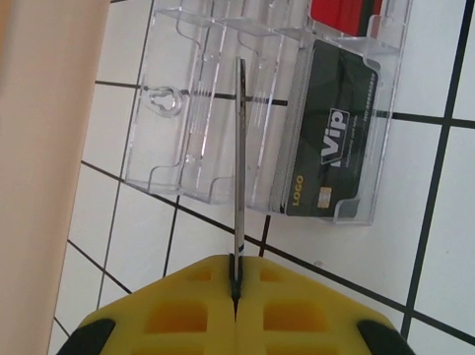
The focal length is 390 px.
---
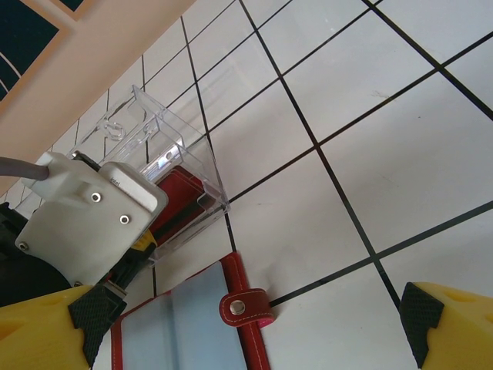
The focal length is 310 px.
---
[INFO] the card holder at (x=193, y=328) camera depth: 9.4 inches
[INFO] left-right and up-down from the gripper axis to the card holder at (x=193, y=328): 1.8 inches left, 5.3 inches down
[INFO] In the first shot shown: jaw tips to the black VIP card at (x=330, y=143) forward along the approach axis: 4.2 inches
